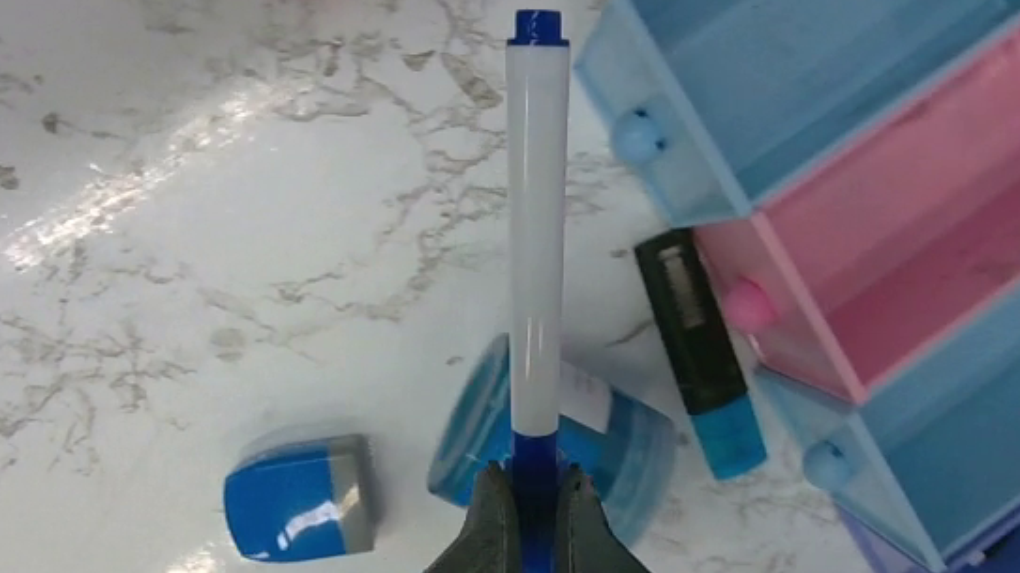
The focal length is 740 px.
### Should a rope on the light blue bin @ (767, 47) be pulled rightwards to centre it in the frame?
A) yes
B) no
B

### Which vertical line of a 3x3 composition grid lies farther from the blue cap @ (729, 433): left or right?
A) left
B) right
A

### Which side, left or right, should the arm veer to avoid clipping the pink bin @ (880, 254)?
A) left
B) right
A

